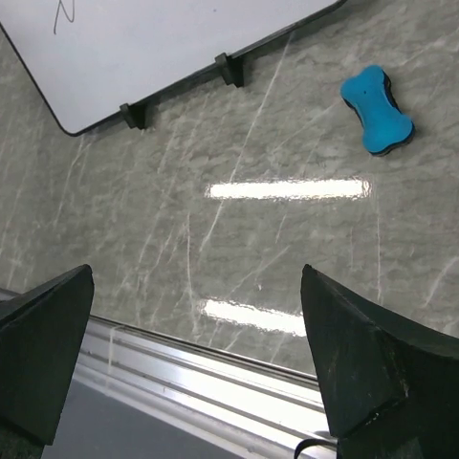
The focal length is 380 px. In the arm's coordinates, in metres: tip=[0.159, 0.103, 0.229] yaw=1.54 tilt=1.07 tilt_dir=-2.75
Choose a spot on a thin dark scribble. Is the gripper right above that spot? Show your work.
Thin dark scribble: pixel (72, 18)
Spot straight below the gripper: (358, 260)
Gap right in the picture: about -0.289 m
Gap up in the picture: about 0.279 m
Picture right, in the arm's axes = (cos(yaw), sin(yaw)) = (cos(1.54), sin(1.54)) = (0.031, 1.000)
Picture up, in the arm's axes = (-sin(yaw), cos(yaw)) = (-1.000, 0.031)
Move = gap right * picture right + gap up * picture up = -0.289 * (0.031, 1.000) + 0.279 * (-1.000, 0.031) = (-0.288, -0.280) m
New position = tip + move = (0.159, 0.103) + (-0.288, -0.280) = (-0.129, -0.177) m
Distance to move = sqrt((-0.288)^2 + (-0.280)^2) = 0.402 m
Lined up (within 0.02 m)? 0.402 >= 0.02, so no
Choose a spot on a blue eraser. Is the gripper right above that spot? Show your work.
Blue eraser: pixel (388, 128)
Spot straight below the gripper: (358, 260)
Gap right in the picture: about 0.032 m
Gap up in the picture: about 0.106 m
Picture right, in the arm's axes = (cos(yaw), sin(yaw)) = (cos(1.54), sin(1.54)) = (0.031, 1.000)
Picture up, in the arm's axes = (-sin(yaw), cos(yaw)) = (-1.000, 0.031)
Move = gap right * picture right + gap up * picture up = 0.032 * (0.031, 1.000) + 0.106 * (-1.000, 0.031) = (-0.105, 0.035) m
New position = tip + move = (0.159, 0.103) + (-0.105, 0.035) = (0.054, 0.138) m
Distance to move = sqrt((-0.105)^2 + 0.035^2) = 0.111 m
Lined up (within 0.02 m)? 0.111 >= 0.02, so no
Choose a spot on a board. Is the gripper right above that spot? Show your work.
Board: pixel (96, 56)
Spot straight below the gripper: (358, 260)
Gap right in the picture: about -0.279 m
Gap up in the picture: about 0.241 m
Picture right, in the arm's axes = (cos(yaw), sin(yaw)) = (cos(1.54), sin(1.54)) = (0.031, 1.000)
Picture up, in the arm's axes = (-sin(yaw), cos(yaw)) = (-1.000, 0.031)
Move = gap right * picture right + gap up * picture up = -0.279 * (0.031, 1.000) + 0.241 * (-1.000, 0.031) = (-0.250, -0.272) m
New position = tip + move = (0.159, 0.103) + (-0.250, -0.272) = (-0.091, -0.169) m
Distance to move = sqrt((-0.250)^2 + (-0.272)^2) = 0.369 m
Lined up (within 0.02 m)? 0.369 >= 0.02, so no
